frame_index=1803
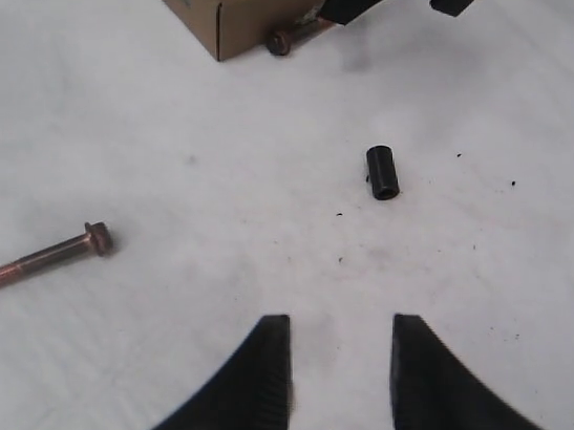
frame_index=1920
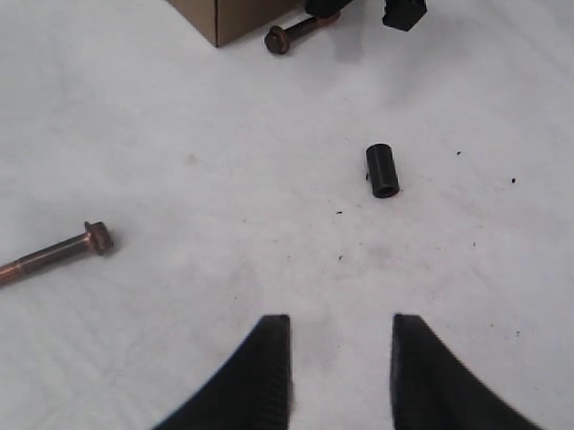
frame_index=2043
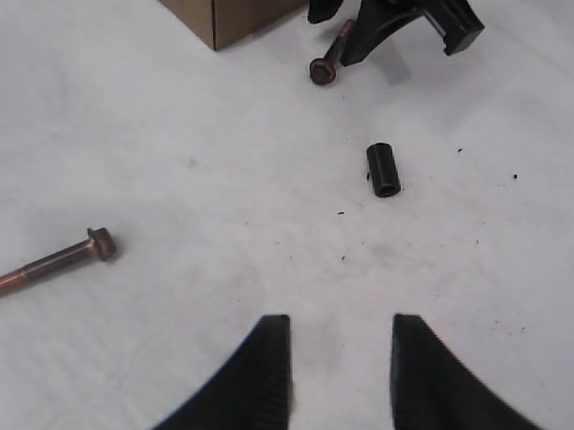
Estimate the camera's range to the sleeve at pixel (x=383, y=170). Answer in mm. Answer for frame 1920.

339 mm

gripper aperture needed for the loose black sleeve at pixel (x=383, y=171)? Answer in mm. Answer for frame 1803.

18 mm

